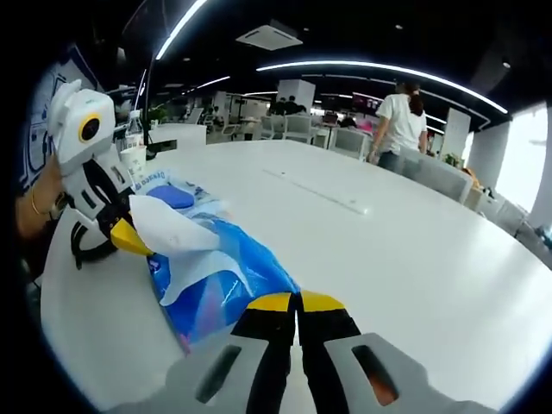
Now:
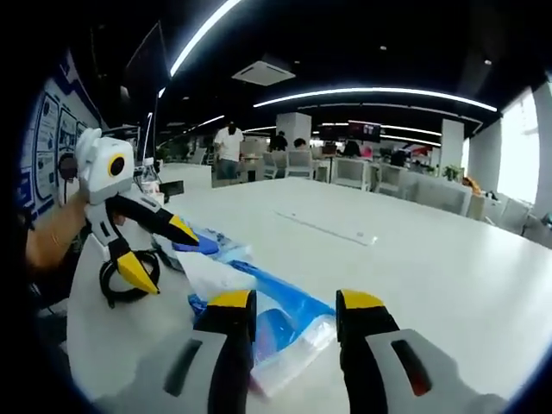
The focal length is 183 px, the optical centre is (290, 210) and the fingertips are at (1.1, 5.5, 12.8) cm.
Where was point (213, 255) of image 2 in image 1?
[186, 208]
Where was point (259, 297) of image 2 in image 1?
[215, 257]
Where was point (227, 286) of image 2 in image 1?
[179, 243]
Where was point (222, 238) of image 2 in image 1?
[200, 192]
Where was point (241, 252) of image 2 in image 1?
[216, 206]
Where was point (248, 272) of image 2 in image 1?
[214, 229]
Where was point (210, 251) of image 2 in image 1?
[184, 204]
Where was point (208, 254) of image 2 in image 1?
[179, 208]
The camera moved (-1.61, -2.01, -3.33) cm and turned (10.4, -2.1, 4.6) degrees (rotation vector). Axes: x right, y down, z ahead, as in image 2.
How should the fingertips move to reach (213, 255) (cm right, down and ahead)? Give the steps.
Match in image 1: (186, 208)
Lens distortion: too large to triangulate
Estimated depth ≈ 28.3 cm
Right of the camera ≈ -13.0 cm
Down from the camera ≈ 7.5 cm
Offset = (right, down, depth) − fingertips = (-13.0, 7.5, 28.3) − (1.1, 5.5, 12.8) = (-14.1, 2.0, 15.5) cm
Between the fingers? no
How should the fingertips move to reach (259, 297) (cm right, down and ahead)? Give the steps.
Match in image 1: (215, 257)
Lens distortion: small
With the camera's turn undone = (215, 257) rotated by (-10.4, 2.1, -4.6) degrees = (223, 300)
Parallax in x = 223 − 259 = -36 px
Pixels from centre = 223 − 290 = -67 px
Depth = (focal length × move right − pixels from centre × move ahead) ÷ parallax = (183 × (-1.61) − (-67) × (-3.33)) ÷ (-36) = (-294.63 − 223.11) ÷ (-36) = -517.74 ÷ (-36) = 14.4 cm
Right of the camera ≈ -2.7 cm
Down from the camera ≈ 7.6 cm
Offset = (right, down, depth) − fingertips = (-2.7, 7.6, 14.4) − (1.1, 5.5, 12.8) = (-3.8, 2.1, 1.6) cm
Between the fingers? no
